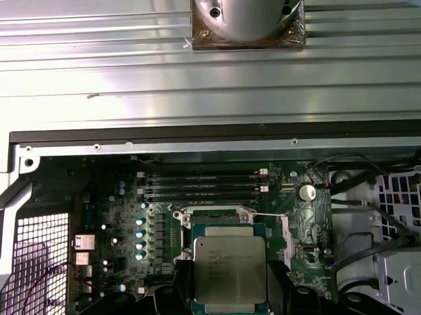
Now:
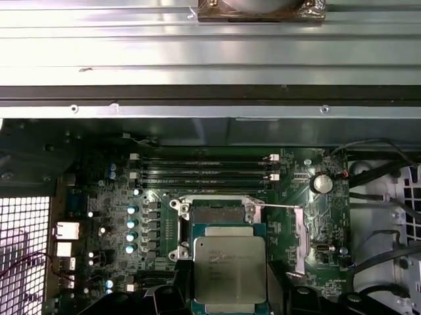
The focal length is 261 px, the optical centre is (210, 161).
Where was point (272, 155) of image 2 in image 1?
[261, 170]
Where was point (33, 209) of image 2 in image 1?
[56, 225]
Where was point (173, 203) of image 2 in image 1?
[176, 214]
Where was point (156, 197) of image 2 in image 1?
[161, 210]
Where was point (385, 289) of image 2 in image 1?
[366, 284]
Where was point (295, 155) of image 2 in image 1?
[282, 168]
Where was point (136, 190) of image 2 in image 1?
[143, 204]
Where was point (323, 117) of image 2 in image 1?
[293, 148]
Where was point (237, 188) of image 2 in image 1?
[232, 199]
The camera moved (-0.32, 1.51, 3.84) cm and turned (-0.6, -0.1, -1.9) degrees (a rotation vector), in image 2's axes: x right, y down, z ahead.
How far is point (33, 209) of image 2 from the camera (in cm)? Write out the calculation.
In image 1: (56, 225)
Lens distortion: small
Corrected for the turn = (56, 225) rotated by (0.6, 0.1, 1.9) degrees = (55, 217)
Disparity in x = 55 - 33 = 22 px
Pixels from centre = 55 - 210 = -155 px
Depth = (focal length * move right - pixels from centre * move ahead) / disparity = (261 * (-0.32) - (-155) * 3.84) / 22 = (-83.52 - (-595.2)) / 22 = 511.68 / 22 = 23.3 cm
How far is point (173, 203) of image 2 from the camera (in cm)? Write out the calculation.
In image 1: (176, 214)
Lens distortion: small
Corrected for the turn = (176, 214) rotated by (0.6, 0.1, 1.9) degrees = (175, 210)
Disparity in y = 210 - 203 = 7 px, too small to triangulate
Depth: about 28.5 cm
